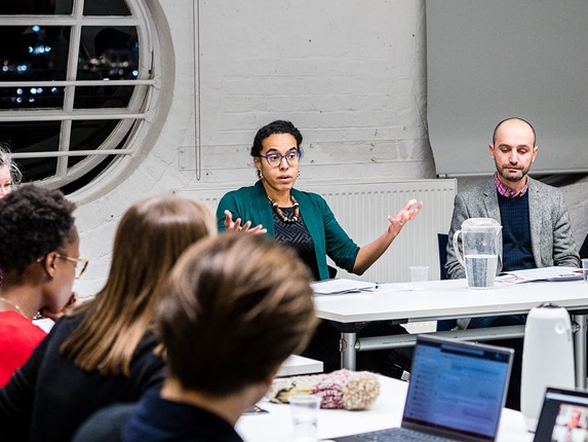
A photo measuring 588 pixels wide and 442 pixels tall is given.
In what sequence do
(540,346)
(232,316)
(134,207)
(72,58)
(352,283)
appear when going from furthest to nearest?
(72,58)
(352,283)
(540,346)
(134,207)
(232,316)

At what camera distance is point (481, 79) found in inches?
255

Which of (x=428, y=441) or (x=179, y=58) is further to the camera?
(x=179, y=58)

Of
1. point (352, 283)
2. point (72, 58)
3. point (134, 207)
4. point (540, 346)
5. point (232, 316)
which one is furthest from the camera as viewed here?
point (72, 58)

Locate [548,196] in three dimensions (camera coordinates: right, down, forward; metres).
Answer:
(1.10, -0.10, 5.41)

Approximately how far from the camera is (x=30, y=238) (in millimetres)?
2832

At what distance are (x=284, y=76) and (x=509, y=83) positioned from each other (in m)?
1.23

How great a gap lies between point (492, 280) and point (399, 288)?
1.16 ft

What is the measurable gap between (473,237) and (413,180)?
1478 millimetres

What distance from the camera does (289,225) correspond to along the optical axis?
519cm

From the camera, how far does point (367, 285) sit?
4781mm

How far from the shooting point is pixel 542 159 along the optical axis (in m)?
6.66

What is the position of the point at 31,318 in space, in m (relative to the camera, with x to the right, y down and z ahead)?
(-0.59, 0.22, 2.86)

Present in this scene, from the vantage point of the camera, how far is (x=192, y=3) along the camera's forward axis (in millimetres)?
5966

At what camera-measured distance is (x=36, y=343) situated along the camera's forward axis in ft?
9.09

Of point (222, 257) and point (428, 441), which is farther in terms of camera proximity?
point (428, 441)

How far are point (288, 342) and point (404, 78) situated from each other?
4.89 metres

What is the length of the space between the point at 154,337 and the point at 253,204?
10.1 feet

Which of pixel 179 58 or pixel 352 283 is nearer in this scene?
pixel 352 283

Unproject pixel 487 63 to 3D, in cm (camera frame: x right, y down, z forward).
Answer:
(100, -81, 649)

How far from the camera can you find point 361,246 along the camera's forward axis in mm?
6299

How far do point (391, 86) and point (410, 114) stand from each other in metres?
0.18

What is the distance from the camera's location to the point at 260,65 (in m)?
6.11
